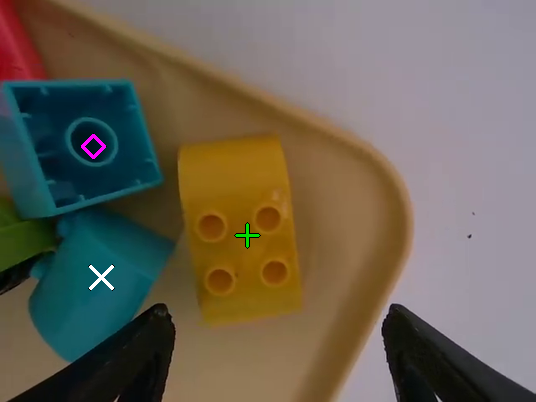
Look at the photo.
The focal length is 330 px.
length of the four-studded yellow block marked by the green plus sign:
0.056 meters
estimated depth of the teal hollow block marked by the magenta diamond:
0.094 meters
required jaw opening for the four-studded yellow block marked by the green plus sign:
0.031 meters
